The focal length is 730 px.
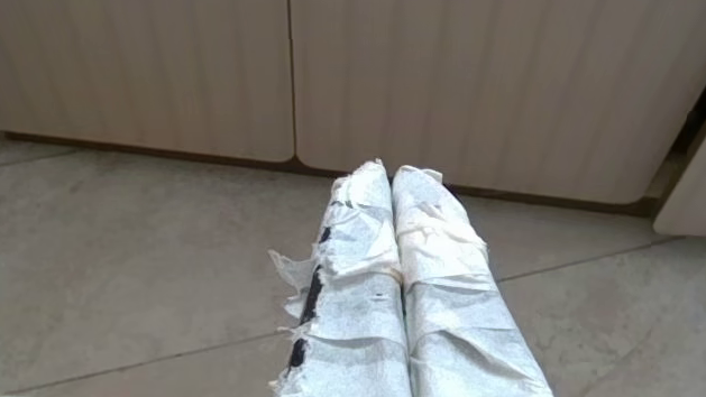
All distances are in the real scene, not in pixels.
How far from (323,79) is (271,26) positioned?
0.088 m

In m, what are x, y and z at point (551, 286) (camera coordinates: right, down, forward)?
(0.242, 0.110, 0.905)

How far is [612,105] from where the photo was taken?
2.635ft

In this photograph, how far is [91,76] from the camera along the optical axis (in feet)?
2.856

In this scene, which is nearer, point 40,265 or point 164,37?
point 164,37

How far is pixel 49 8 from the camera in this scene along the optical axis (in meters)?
0.794

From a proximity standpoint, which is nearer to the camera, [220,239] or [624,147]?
[624,147]

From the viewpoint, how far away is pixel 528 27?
0.736 metres

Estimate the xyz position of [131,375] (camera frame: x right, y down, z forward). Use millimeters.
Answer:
(-249, 199, 805)

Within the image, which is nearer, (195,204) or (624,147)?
(624,147)

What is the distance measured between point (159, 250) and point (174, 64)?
9.29 inches

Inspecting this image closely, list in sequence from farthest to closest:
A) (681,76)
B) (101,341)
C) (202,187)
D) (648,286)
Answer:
1. (202,187)
2. (648,286)
3. (101,341)
4. (681,76)

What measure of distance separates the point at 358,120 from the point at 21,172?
481 mm

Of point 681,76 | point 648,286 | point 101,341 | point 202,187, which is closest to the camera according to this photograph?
point 681,76

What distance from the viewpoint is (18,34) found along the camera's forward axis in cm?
83.0

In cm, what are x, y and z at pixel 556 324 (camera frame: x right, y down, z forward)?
(23.8, 15.1, 87.0)

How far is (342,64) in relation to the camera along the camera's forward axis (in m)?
0.807

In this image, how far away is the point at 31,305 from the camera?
860 mm

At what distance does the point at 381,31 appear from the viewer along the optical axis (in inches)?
30.09

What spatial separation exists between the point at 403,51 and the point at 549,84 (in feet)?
0.518

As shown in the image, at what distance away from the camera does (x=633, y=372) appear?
2.732 feet

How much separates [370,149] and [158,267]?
0.300 m

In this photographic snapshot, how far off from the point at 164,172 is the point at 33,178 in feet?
0.584
